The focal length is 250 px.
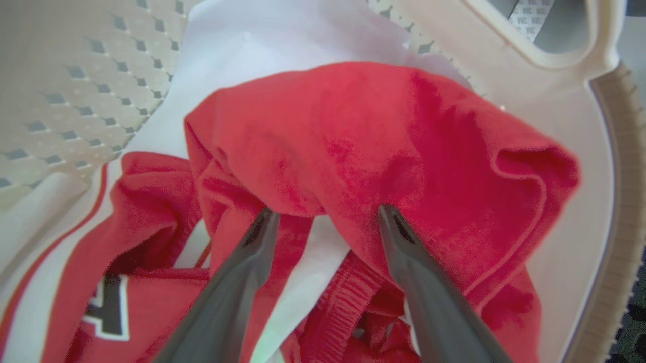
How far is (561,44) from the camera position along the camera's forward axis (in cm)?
25.5

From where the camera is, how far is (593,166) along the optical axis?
0.108 m

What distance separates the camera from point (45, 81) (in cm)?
10.3
